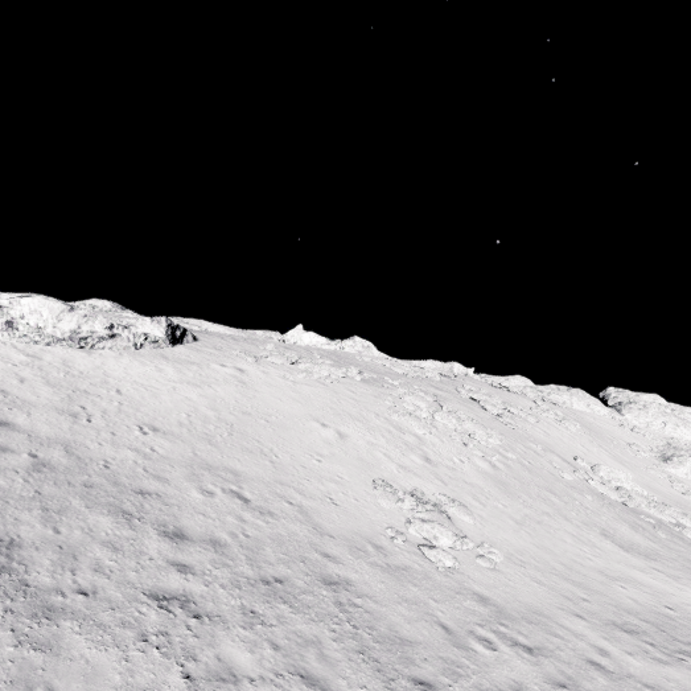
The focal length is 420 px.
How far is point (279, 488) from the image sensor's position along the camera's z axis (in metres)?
14.9

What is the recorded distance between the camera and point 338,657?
8.27m

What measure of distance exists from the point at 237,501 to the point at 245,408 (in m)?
8.35

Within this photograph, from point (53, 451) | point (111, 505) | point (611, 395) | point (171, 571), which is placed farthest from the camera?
point (611, 395)

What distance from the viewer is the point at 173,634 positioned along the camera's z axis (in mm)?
7649

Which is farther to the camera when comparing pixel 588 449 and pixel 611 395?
pixel 611 395

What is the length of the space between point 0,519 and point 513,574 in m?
14.7

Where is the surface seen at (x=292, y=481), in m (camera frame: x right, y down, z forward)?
(-1.97, 5.19, 15.73)

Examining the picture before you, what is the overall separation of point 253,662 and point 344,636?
2.22m

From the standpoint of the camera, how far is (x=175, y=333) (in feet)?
95.0

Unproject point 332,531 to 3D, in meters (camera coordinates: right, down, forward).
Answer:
(-0.41, 5.98, 13.14)

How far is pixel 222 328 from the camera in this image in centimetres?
4018

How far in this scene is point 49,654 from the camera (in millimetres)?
6486

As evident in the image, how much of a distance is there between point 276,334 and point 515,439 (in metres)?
26.4

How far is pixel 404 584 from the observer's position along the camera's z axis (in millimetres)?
11563

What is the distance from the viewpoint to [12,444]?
41.0ft

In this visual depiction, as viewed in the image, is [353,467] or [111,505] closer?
[111,505]

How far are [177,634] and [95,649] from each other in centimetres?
136

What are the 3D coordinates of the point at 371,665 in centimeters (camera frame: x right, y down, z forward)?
(55, 661, 831)

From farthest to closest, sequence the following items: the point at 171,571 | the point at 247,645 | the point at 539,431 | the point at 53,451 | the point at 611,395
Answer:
the point at 611,395, the point at 539,431, the point at 53,451, the point at 171,571, the point at 247,645

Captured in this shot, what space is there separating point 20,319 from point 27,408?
976cm

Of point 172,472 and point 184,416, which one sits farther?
point 184,416

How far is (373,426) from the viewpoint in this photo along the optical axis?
77.4 ft
